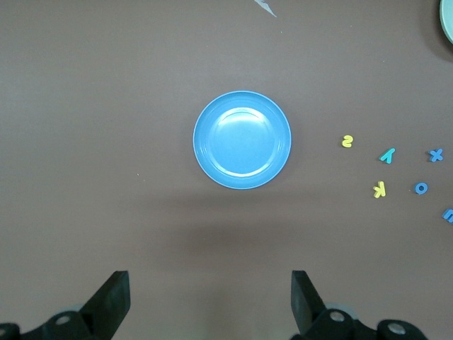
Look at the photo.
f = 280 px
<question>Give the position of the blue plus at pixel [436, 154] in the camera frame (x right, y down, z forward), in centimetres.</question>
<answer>(43.1, -4.0, 56.5)</answer>
